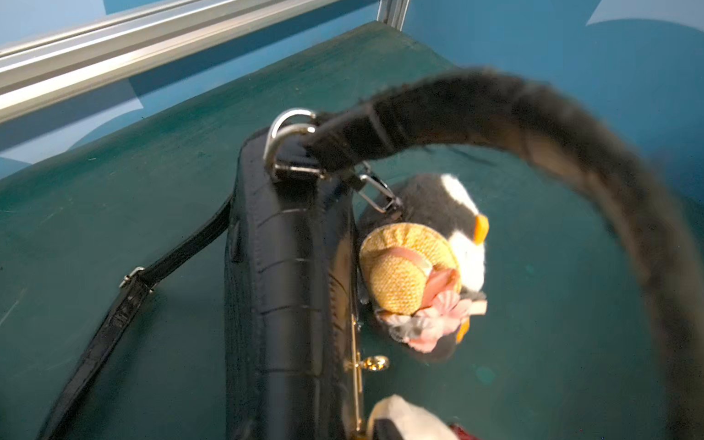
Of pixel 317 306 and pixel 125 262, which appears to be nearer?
pixel 317 306

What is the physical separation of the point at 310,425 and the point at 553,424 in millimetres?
205

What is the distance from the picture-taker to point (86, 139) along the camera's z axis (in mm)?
258

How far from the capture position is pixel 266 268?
83 mm

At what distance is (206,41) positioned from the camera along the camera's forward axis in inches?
10.40

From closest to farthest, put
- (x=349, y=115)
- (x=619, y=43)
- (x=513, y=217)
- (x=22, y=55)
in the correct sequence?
(x=349, y=115), (x=22, y=55), (x=513, y=217), (x=619, y=43)

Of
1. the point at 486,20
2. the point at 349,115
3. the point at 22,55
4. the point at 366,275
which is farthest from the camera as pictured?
the point at 486,20

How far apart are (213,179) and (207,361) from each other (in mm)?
142

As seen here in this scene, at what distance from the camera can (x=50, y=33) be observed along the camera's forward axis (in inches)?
8.54

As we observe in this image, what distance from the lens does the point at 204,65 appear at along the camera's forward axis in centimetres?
31.3

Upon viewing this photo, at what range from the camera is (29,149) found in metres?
0.232

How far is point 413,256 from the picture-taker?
0.128 metres

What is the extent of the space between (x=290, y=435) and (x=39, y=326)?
0.214 m

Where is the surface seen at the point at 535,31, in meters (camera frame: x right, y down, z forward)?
(0.215, -0.208, 0.402)

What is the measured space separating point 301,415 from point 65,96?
0.278 m

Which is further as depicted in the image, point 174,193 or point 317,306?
point 174,193

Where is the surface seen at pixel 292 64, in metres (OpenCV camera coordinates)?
(-0.072, -0.170, 0.369)

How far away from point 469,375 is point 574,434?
0.227 ft

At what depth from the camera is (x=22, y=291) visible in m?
0.183

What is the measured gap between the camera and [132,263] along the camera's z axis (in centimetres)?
20.6

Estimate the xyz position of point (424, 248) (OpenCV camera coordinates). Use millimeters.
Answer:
(29, 12, 129)

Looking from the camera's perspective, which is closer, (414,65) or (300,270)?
(300,270)

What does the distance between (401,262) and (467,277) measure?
0.030 meters
